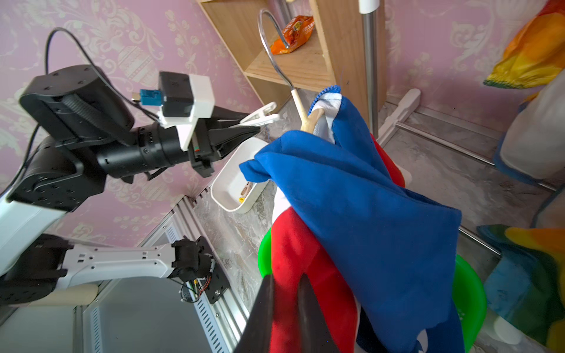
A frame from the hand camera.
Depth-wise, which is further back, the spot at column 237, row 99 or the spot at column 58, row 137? spot at column 237, row 99
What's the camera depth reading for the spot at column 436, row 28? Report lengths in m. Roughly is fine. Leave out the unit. 0.43
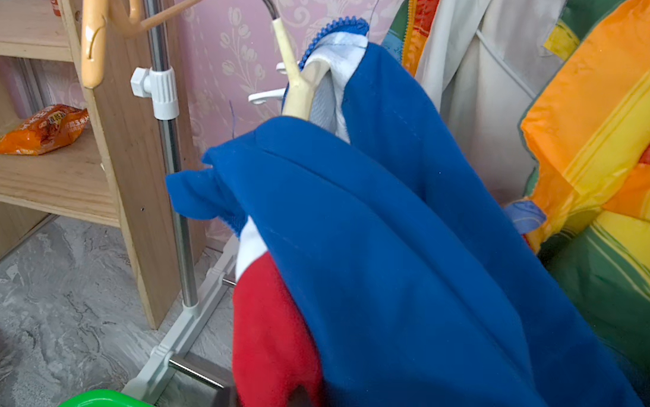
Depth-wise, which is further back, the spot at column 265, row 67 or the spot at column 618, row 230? spot at column 265, row 67
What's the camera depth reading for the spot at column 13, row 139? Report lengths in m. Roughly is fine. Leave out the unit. 0.56
